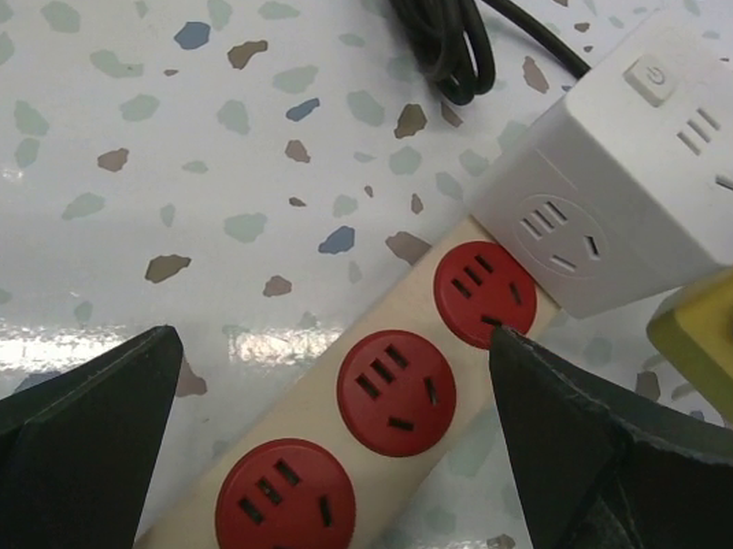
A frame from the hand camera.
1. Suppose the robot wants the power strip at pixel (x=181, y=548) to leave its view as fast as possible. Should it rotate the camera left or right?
Right
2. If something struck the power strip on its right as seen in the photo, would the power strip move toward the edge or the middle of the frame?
The edge
